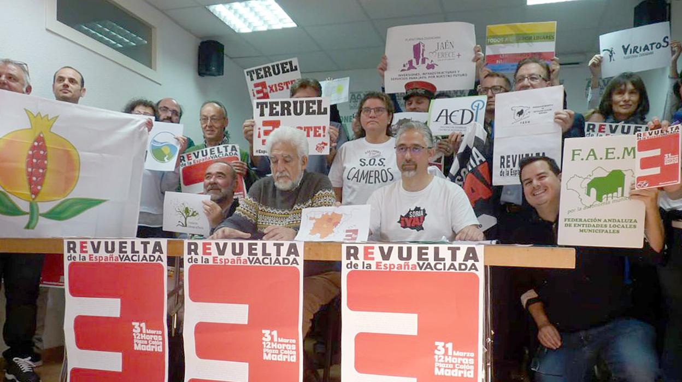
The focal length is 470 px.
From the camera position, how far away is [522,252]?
1228 millimetres

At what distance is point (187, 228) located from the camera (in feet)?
8.12

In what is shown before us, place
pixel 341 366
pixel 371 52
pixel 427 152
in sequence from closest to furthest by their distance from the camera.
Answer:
pixel 341 366 → pixel 427 152 → pixel 371 52

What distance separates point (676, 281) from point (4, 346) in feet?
12.3

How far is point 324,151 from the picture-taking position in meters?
2.67

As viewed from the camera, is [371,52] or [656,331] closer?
[656,331]

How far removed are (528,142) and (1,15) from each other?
389 centimetres

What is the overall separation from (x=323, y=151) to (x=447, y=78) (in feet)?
3.81

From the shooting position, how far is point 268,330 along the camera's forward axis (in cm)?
144

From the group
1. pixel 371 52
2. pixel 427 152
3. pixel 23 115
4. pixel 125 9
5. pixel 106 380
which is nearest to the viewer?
pixel 106 380

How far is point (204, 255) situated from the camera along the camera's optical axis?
1.52 meters

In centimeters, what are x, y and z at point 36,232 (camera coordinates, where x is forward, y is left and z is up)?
(197, 127, -17)

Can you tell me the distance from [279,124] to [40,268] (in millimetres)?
1476

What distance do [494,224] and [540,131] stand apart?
22.3 inches

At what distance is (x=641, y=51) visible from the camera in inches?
139

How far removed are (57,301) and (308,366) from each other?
7.54ft

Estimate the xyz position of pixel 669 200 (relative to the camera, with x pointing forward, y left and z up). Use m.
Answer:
(1.92, -1.33, -0.04)

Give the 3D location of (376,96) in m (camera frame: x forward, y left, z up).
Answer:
(2.89, -0.22, 0.58)

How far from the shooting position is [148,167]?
305 centimetres

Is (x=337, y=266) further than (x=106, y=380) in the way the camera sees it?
Yes

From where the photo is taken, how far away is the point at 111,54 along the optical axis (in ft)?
15.6

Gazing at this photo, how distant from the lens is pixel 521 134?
2.45m

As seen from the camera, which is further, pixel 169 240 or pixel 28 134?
pixel 28 134
